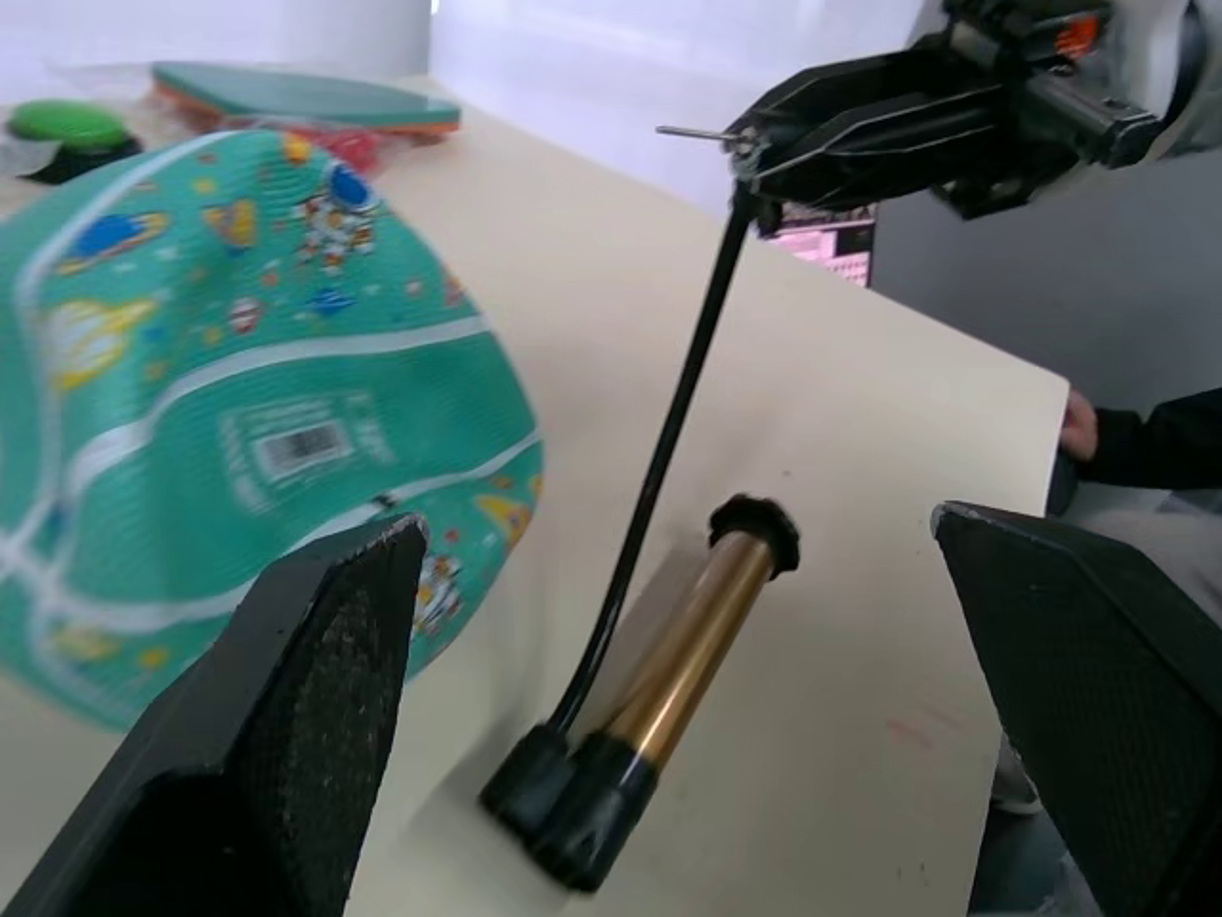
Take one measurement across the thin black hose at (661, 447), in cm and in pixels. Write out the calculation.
Real span ≈ 17.3 cm
Opposite edges: (562, 731), (749, 196)
Apparent span = √((749 - 562)² + (731 - 196)²) = 567 px
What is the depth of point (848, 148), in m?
0.18
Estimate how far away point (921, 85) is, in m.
0.20
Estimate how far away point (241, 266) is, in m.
0.18
